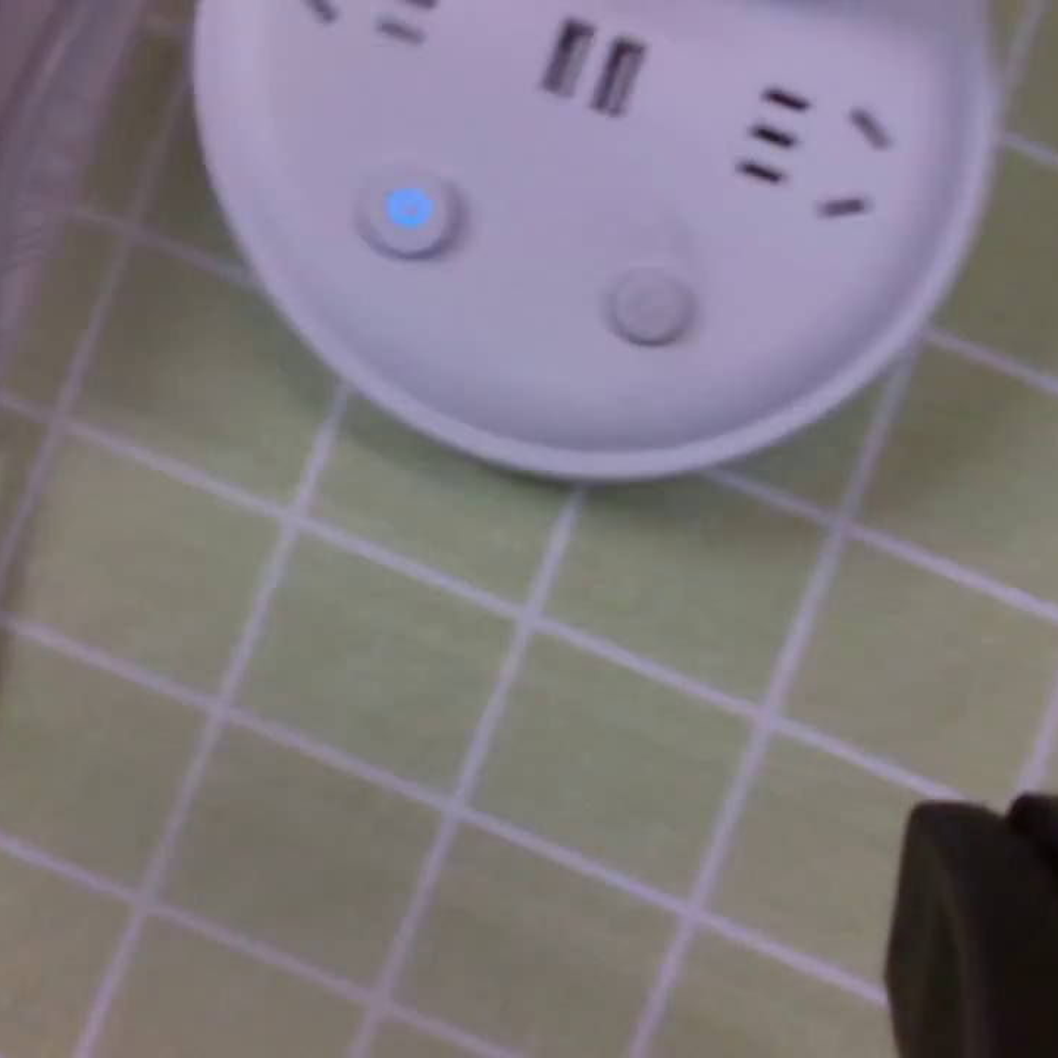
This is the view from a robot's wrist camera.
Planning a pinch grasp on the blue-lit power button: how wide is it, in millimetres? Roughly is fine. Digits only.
17
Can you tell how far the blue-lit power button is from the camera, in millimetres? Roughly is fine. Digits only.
216
